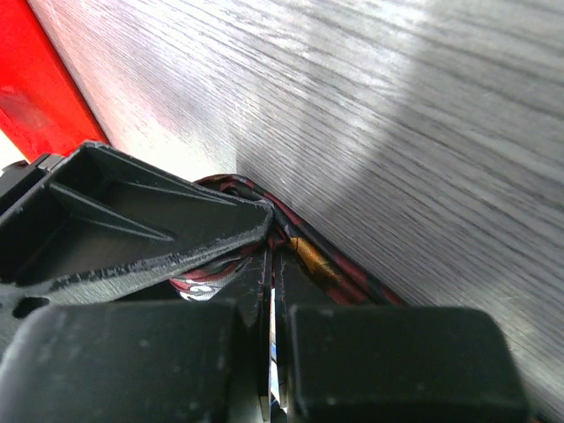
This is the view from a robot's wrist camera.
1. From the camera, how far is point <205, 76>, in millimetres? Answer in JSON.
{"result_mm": 118}
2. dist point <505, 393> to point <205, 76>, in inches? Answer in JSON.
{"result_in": 4.6}
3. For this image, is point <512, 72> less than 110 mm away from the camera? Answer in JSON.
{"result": true}
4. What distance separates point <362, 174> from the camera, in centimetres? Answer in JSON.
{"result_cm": 8.5}
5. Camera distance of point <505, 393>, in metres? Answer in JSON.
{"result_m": 0.030}
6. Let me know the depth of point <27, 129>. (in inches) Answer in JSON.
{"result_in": 12.6}
